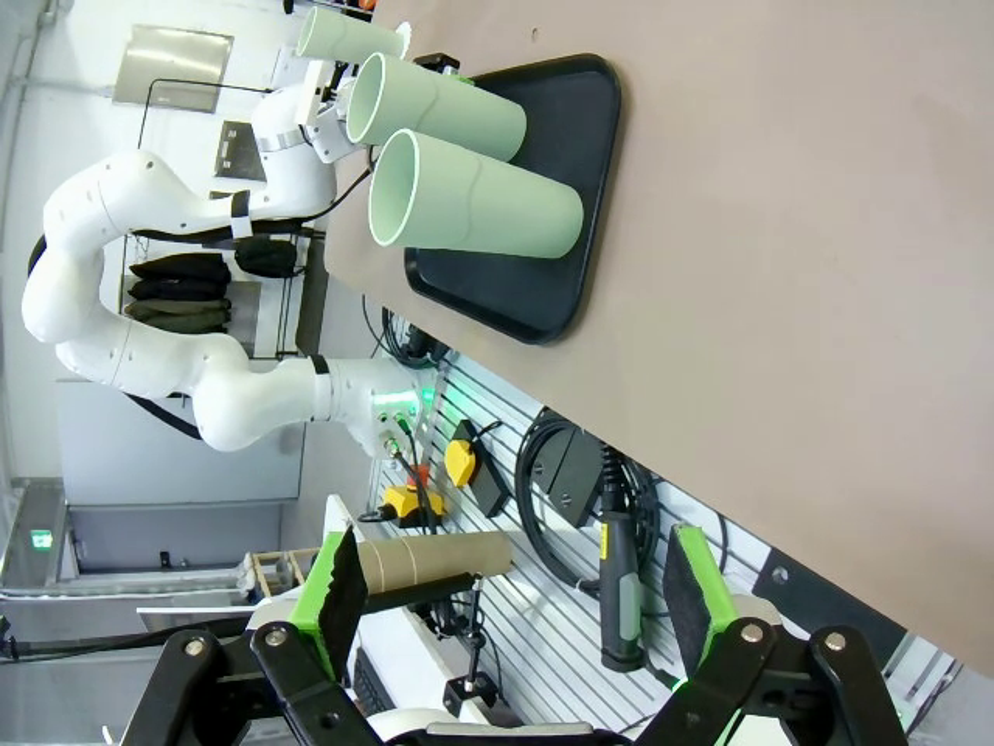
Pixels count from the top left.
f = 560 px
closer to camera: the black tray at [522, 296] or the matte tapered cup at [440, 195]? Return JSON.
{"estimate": "matte tapered cup"}
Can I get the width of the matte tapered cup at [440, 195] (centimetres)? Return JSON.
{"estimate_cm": 7.3}
